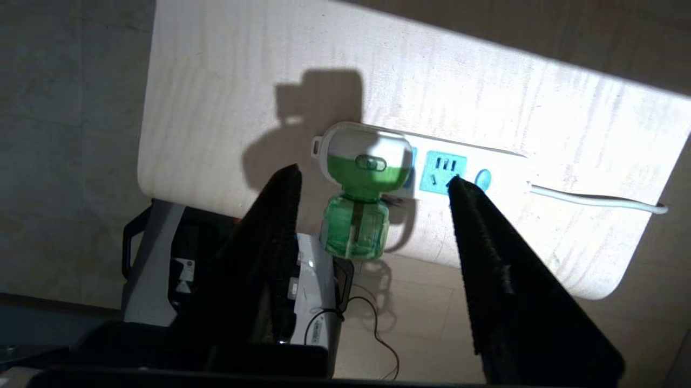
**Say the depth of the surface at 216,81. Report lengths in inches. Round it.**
It's 11 in away.

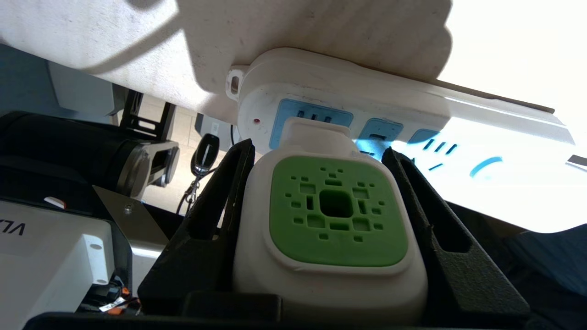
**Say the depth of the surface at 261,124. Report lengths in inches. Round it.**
It's 6 in away.

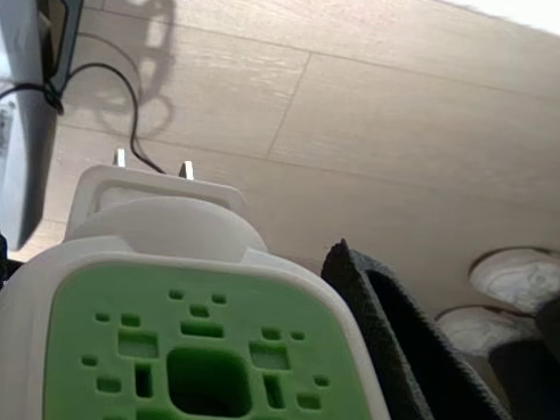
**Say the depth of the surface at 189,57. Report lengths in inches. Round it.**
It's 45 in away.

